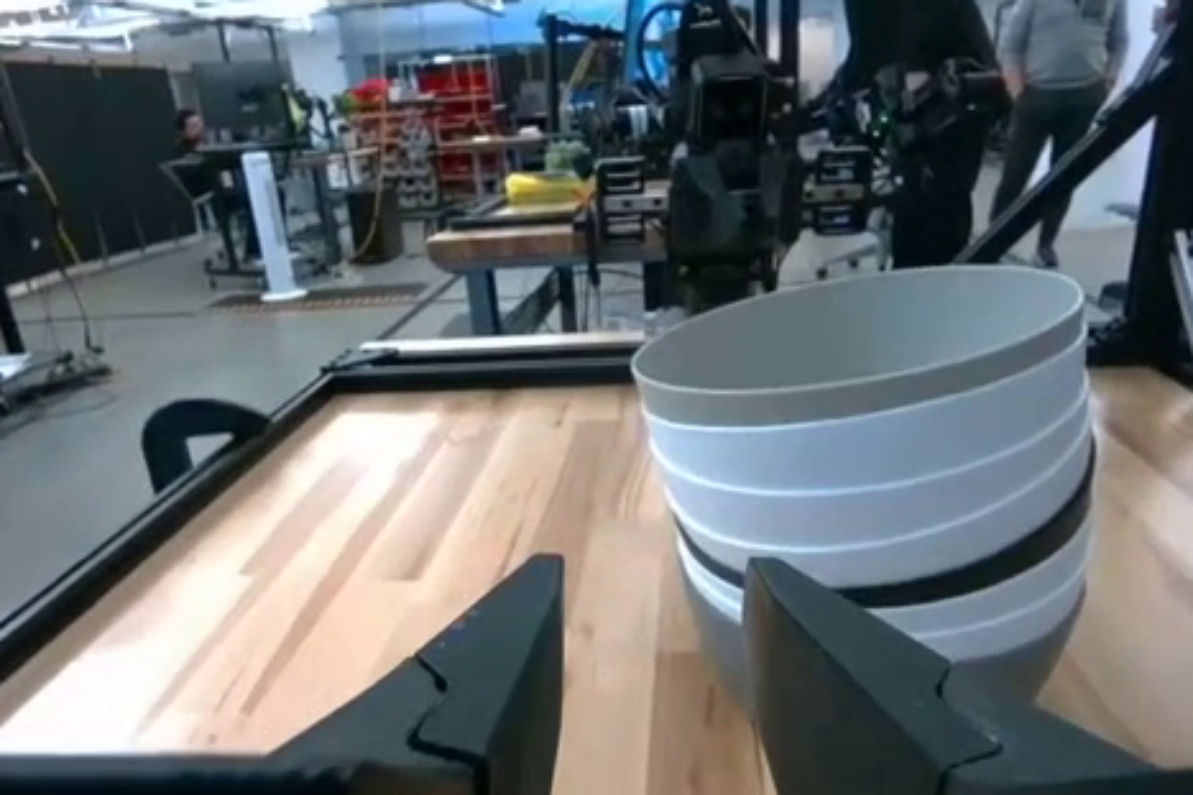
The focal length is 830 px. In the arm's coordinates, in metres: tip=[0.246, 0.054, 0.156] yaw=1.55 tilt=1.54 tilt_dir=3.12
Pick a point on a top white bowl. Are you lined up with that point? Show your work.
Top white bowl: pixel (869, 343)
Going straight down, the gripper lands: below the image
Gap right in the image ≈ 0.107 m
Gap up in the image ≈ 0.260 m
Image right, in the arm's axes = (cos(yaw), sin(yaw)) = (cos(1.55), sin(1.55)) = (0.021, 1.000)
Image up, in the arm's axes = (-sin(yaw), cos(yaw)) = (-1.000, 0.021)
Move = gap right × image right + gap up × image up = 0.107 × (0.021, 1.000) + 0.260 × (-1.000, 0.021) = (-0.258, 0.112) m
Goal = tip + move = (0.246, 0.054) + (-0.258, 0.112) = (-0.012, 0.166) m
Distance to move = √((-0.258)² + 0.112²) = 0.281 m
Lined up (within 0.02 m)? 0.281 ≥ 0.02, so no
